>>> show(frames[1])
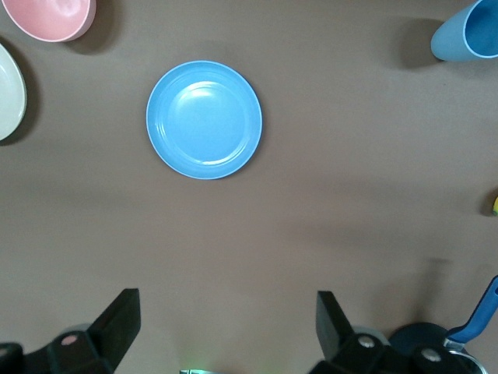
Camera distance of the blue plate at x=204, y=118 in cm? 52.8
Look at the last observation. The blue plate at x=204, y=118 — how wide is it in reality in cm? 20.1
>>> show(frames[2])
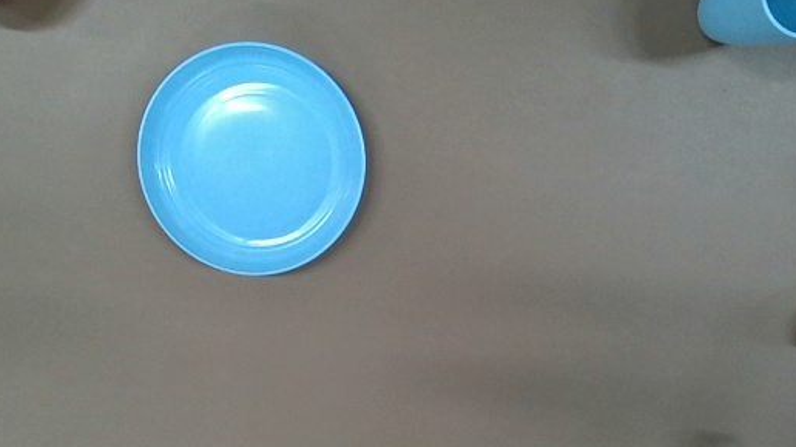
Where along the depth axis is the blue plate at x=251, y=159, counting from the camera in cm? 53.2
